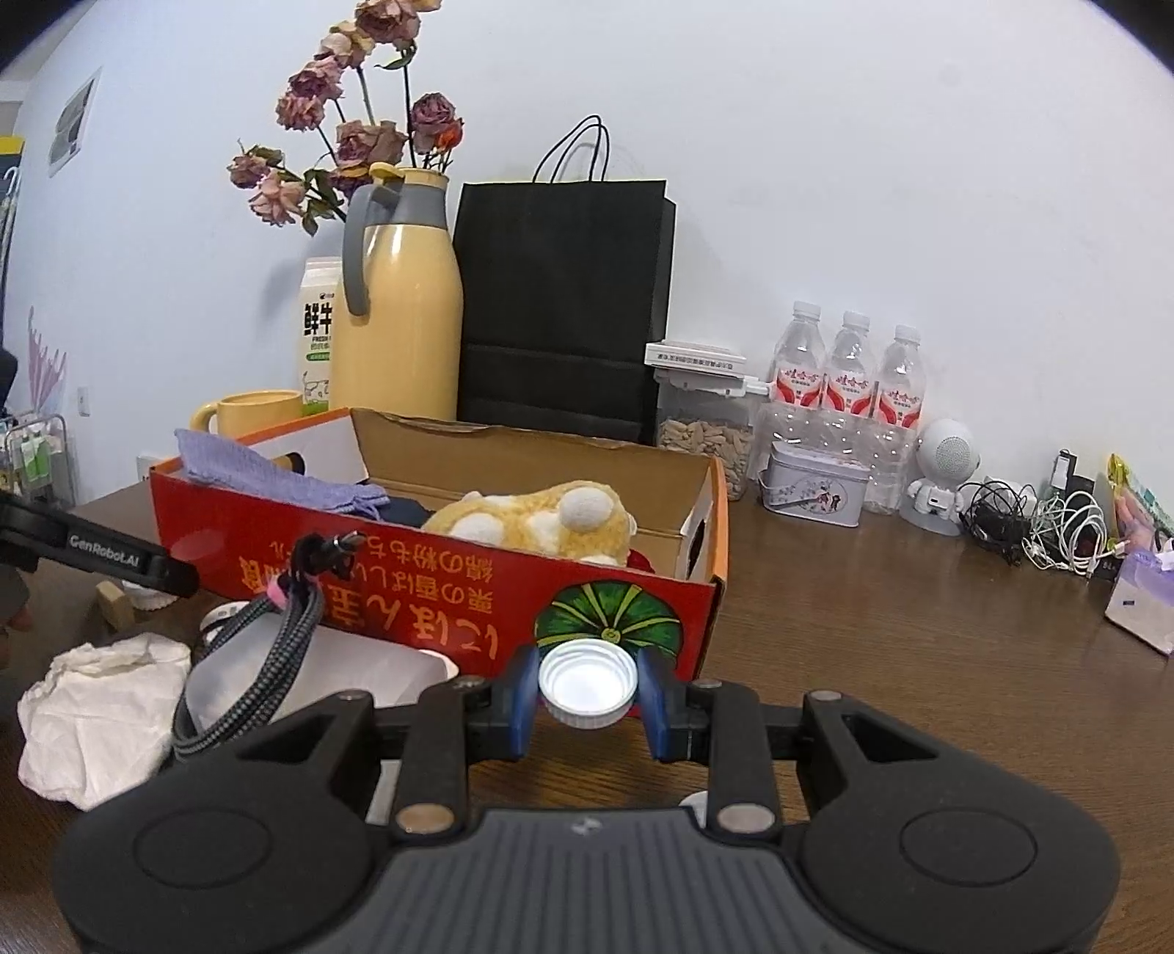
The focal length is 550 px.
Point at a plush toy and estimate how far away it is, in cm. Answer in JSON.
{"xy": [580, 518], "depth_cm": 24.2}
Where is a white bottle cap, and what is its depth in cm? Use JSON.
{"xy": [585, 677], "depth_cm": 12.5}
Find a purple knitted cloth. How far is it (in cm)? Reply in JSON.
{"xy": [210, 452], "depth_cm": 27.0}
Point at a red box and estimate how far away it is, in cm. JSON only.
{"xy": [462, 601], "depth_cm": 22.3}
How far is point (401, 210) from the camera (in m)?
0.445
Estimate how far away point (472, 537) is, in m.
0.227
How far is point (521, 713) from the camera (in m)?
0.098
